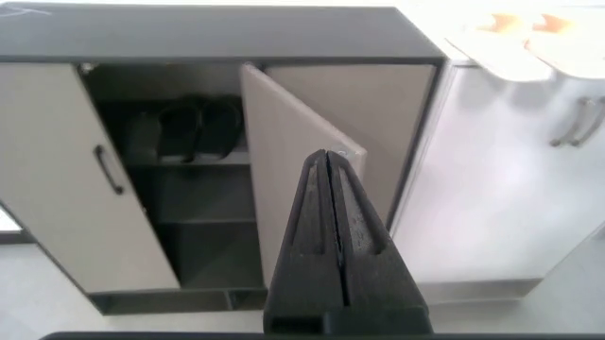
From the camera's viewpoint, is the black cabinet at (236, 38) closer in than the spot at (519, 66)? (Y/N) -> N
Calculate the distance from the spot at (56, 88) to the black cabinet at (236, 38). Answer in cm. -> Estimated: 22.1 cm.
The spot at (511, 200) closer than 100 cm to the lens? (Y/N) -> Y
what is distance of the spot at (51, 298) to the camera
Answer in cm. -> Its depth is about 82.3 cm.
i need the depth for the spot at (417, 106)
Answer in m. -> Somewhere near 0.403 m.
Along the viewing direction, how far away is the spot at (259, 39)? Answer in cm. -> Roughly 38.7 cm.
